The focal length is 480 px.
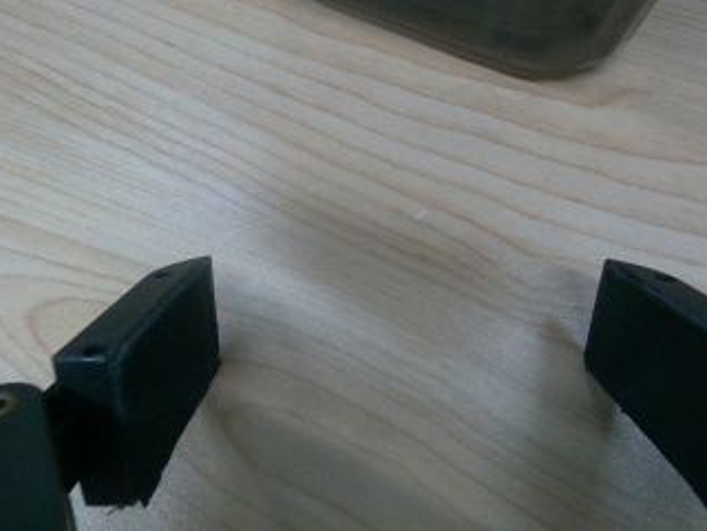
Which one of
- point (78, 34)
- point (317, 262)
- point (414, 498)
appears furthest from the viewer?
point (78, 34)

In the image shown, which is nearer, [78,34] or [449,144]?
[449,144]

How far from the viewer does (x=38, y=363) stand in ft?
0.333

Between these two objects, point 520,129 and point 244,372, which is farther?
point 520,129

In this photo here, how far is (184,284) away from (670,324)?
2.94 inches

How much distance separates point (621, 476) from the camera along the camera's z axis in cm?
9.0

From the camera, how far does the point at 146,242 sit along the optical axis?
0.379 feet

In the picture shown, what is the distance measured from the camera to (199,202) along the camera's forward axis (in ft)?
0.397

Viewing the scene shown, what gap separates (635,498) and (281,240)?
0.293 ft

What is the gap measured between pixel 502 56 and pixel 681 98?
5.2 centimetres

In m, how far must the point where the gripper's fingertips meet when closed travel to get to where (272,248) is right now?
0.030

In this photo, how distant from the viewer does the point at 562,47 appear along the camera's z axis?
0.428 feet

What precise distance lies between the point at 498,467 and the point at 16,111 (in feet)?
0.510

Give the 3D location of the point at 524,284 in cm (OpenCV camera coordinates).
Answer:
(3.9, 0.4, 10.9)

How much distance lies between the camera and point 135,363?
0.208ft

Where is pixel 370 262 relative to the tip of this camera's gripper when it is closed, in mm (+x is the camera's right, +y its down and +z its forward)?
(-5, -7, 0)

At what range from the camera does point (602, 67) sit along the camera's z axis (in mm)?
142

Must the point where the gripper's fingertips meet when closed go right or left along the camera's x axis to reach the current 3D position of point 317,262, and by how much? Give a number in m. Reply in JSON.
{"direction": "left", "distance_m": 0.018}

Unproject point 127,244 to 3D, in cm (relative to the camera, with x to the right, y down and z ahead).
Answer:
(-5.5, -0.5, 11.5)

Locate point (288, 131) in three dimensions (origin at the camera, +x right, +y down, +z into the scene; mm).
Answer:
(-18, -37, 132)

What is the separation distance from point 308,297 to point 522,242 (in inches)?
2.06

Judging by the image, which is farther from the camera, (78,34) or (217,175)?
(78,34)

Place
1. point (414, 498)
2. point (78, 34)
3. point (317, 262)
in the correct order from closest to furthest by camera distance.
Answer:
point (414, 498) < point (317, 262) < point (78, 34)

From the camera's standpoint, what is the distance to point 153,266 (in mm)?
113

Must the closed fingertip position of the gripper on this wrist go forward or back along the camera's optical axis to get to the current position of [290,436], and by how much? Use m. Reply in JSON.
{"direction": "back", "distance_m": 0.018}

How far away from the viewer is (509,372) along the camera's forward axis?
0.327ft
